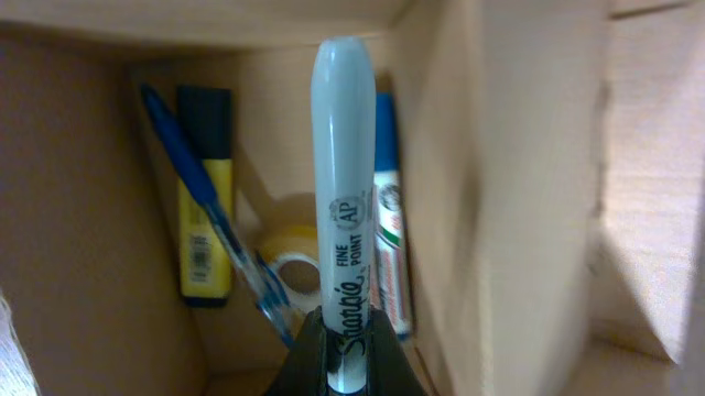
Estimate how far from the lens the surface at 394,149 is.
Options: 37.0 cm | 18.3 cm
18.3 cm
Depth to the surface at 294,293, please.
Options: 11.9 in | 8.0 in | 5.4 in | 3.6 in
8.0 in
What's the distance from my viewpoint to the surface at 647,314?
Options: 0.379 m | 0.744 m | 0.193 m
0.193 m
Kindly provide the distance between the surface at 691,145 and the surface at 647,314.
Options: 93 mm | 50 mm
93 mm
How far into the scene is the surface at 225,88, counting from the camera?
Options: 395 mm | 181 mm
181 mm
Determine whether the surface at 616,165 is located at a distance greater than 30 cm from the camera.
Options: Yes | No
No
